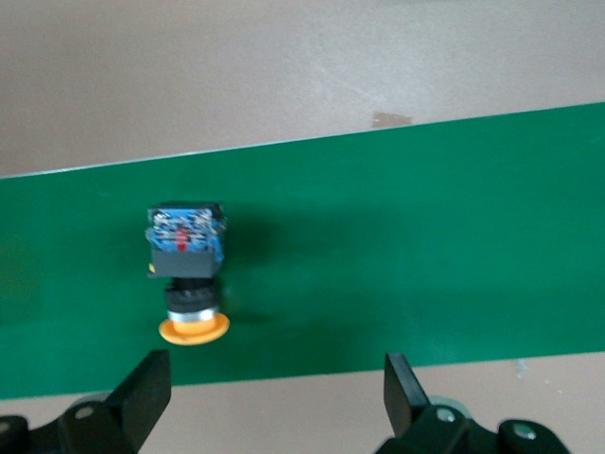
According to the wrist camera, the yellow button at pixel x=186, y=270 sits relative to the claw's center line at 0.035 m up.
The side offset from the fingertips to the yellow button at pixel x=186, y=270 works out to 0.050 m to the left.
The remaining forward travel before the fingers are even with the yellow button at pixel x=186, y=270 is 0.028 m.
